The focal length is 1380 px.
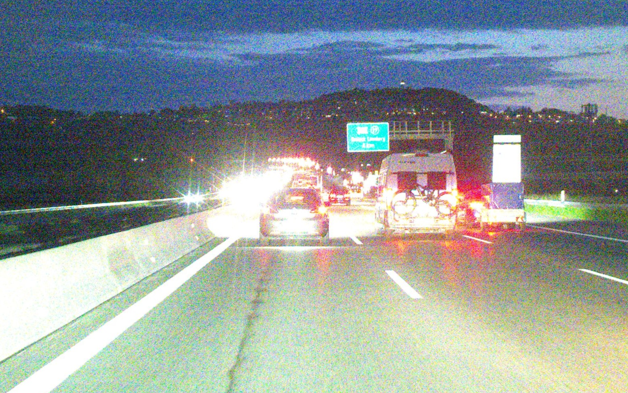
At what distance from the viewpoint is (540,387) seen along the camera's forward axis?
10.4m

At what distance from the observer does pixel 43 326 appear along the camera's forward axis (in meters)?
13.4

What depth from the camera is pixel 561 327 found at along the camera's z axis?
48.1 feet

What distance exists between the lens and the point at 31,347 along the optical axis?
12.6 meters

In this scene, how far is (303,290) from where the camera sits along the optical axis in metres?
19.9

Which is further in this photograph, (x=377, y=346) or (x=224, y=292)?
(x=224, y=292)

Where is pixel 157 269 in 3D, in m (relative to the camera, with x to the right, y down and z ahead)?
(-2.60, 1.21, 22.80)

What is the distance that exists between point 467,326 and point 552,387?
429 centimetres

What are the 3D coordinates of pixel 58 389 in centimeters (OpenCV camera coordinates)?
(-190, 143, 1023)

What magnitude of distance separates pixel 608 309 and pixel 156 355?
6.73 meters

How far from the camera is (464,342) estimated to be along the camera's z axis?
43.9 feet

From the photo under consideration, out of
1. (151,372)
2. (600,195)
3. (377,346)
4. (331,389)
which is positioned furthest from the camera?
(600,195)

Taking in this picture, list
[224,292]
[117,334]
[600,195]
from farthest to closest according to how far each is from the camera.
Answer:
[600,195] → [224,292] → [117,334]

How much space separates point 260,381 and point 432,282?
35.2 feet

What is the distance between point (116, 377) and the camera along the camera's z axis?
10.9m

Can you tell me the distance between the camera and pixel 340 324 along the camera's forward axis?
15058mm

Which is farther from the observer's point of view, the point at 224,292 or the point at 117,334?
the point at 224,292

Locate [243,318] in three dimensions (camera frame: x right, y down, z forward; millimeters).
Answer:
(-797, 1380, 15655)

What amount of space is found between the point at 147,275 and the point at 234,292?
2639mm

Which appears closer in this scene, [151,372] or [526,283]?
[151,372]

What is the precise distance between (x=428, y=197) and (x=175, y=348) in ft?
82.0

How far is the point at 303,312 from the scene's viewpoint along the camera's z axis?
16483 mm

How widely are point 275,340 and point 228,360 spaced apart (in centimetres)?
166
